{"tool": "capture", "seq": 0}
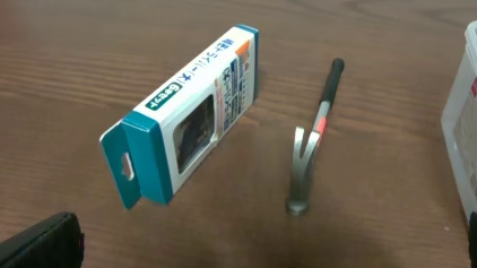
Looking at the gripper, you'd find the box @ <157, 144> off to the left in this shot.
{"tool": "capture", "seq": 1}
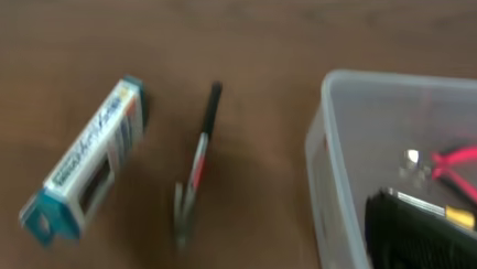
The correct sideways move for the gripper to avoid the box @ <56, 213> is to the right.
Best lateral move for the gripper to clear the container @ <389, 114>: left.
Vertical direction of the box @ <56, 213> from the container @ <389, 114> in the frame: down
